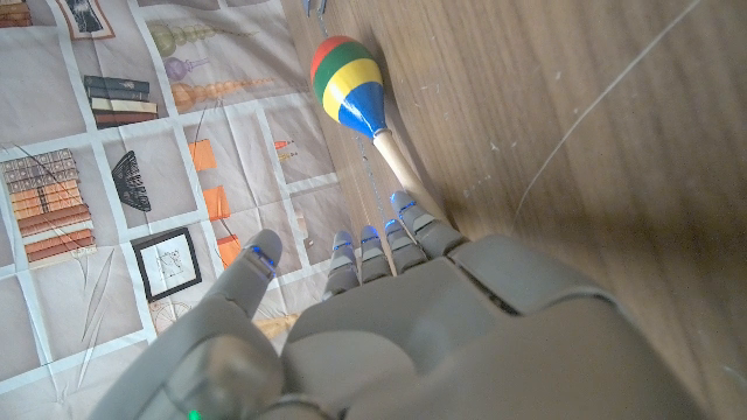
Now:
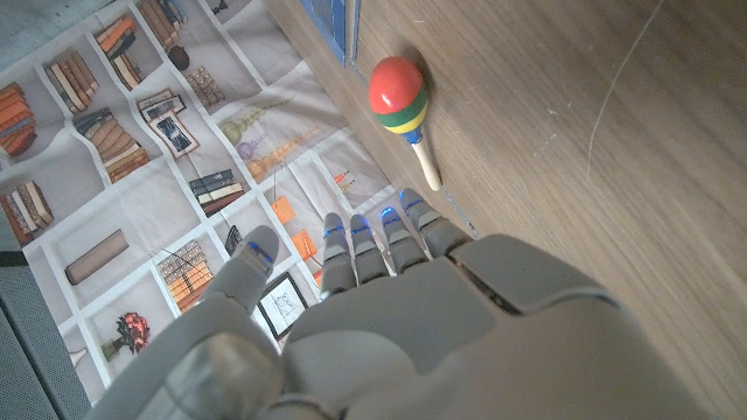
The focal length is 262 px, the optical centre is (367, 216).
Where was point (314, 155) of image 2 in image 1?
[259, 108]
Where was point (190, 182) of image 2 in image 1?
[86, 77]
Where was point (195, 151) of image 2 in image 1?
[105, 41]
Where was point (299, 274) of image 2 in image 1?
[200, 235]
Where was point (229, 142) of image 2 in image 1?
[156, 50]
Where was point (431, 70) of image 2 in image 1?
[389, 51]
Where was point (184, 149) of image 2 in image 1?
[90, 33]
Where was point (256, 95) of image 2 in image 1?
[209, 10]
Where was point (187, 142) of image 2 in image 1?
[96, 26]
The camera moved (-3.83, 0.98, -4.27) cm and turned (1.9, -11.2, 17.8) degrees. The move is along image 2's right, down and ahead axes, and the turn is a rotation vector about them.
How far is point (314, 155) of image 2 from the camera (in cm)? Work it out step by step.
Same point in image 1: (259, 108)
Lens distortion: small, but non-square pixels can throw off triangulation
Depth by eye ≈ 64.9 cm
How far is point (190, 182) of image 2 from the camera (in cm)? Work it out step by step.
Same point in image 1: (86, 77)
Lens distortion: small, but non-square pixels can throw off triangulation
Depth by eye ≈ 64.8 cm
